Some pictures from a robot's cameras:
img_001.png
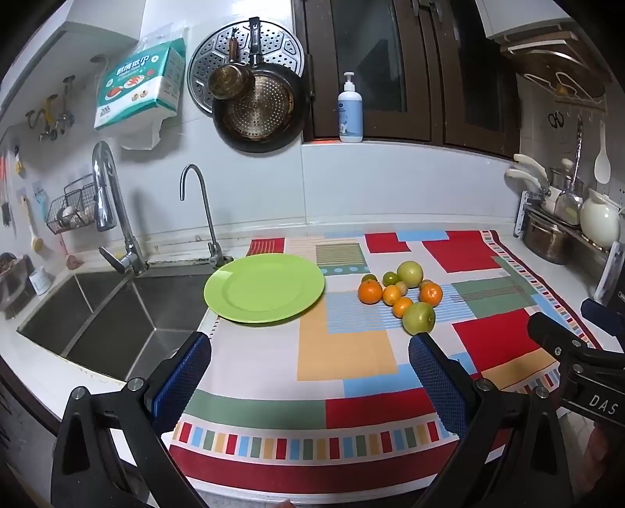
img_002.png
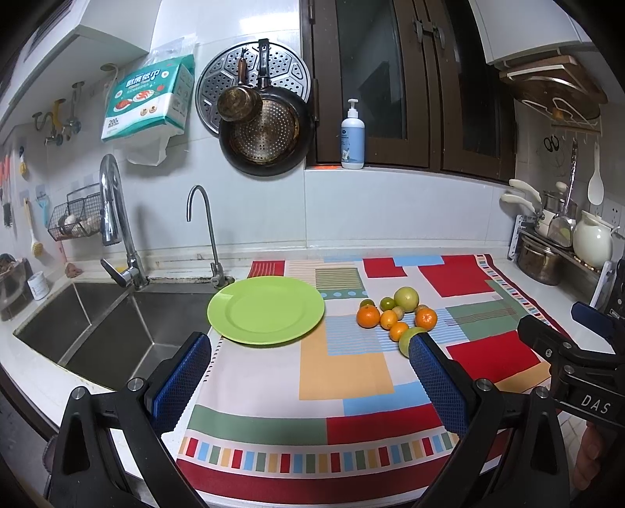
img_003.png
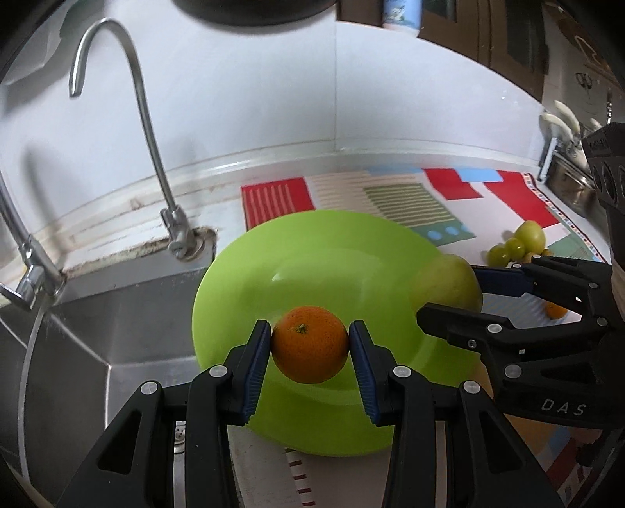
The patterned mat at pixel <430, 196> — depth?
Seen from the camera, the patterned mat at pixel <430, 196> lies at a depth of 317 mm.
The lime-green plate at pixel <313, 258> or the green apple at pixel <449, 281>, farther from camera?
Between the lime-green plate at pixel <313, 258> and the green apple at pixel <449, 281>, the greater distance from the camera belongs to the lime-green plate.
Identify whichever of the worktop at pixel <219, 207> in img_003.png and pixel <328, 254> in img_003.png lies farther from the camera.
Given the worktop at pixel <219, 207> in img_003.png and pixel <328, 254> in img_003.png, the farther one from the lens is the worktop at pixel <219, 207> in img_003.png.
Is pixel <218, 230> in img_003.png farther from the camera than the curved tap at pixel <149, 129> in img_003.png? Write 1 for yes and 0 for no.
1
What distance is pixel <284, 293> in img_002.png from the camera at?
The depth of pixel <284, 293> in img_002.png is 504 mm.
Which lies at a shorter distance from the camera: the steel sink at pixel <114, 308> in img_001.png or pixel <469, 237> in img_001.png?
Between the steel sink at pixel <114, 308> in img_001.png and pixel <469, 237> in img_001.png, the one that comes first in depth is the steel sink at pixel <114, 308> in img_001.png.
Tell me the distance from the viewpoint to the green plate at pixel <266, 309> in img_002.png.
Relative to the camera, the green plate at pixel <266, 309> in img_002.png sits at a depth of 452 mm.
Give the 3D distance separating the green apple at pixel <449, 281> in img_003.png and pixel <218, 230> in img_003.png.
distance from the green apple at pixel <449, 281> in img_003.png to pixel <218, 230> in img_003.png is roughly 249 mm
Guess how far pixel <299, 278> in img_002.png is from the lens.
Seen from the camera, pixel <299, 278> in img_002.png lies at a depth of 575 mm.
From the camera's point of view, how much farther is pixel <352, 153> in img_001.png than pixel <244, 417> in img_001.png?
How much farther pixel <352, 153> in img_001.png is than pixel <244, 417> in img_001.png from the camera: 309 mm.
